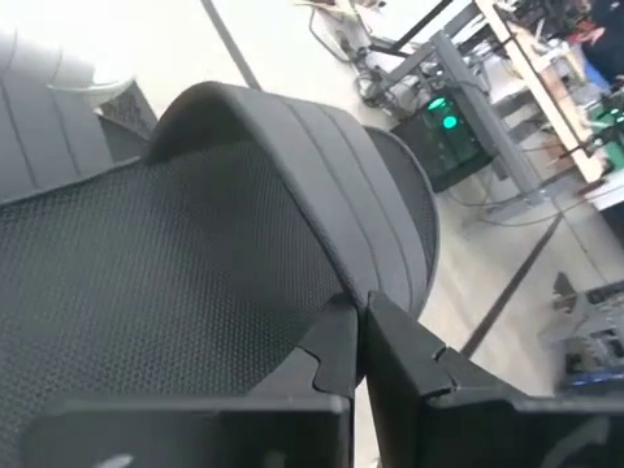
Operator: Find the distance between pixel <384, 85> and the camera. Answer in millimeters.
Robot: approximately 2932 millimeters
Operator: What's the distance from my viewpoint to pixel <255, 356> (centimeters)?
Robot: approximately 13.3 centimeters
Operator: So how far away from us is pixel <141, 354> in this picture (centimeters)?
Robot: approximately 12.7 centimeters
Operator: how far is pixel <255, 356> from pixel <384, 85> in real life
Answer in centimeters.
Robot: approximately 304.3 centimeters
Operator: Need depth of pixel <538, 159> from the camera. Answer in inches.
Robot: approximately 110.6 inches
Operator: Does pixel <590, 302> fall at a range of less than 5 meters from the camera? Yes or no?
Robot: yes
